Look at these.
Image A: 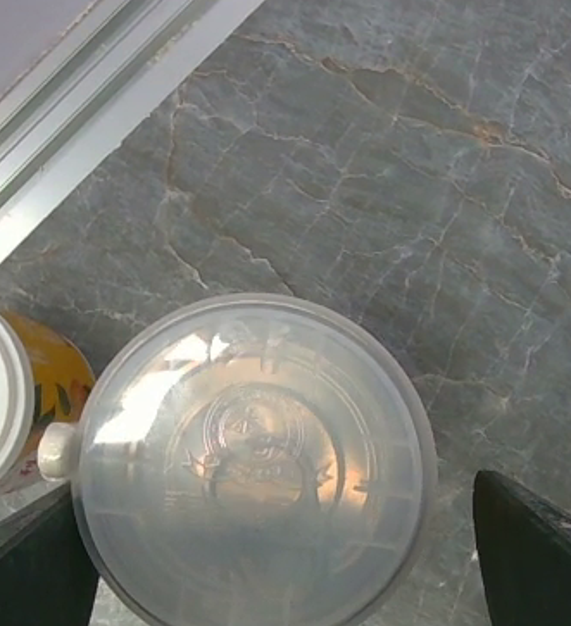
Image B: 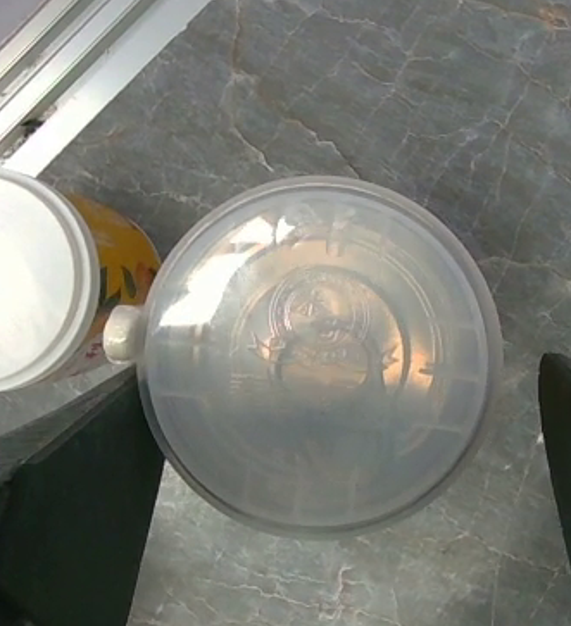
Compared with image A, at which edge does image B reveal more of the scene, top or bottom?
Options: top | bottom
bottom

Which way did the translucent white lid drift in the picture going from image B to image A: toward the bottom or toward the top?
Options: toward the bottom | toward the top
toward the bottom

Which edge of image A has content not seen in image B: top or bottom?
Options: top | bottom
top

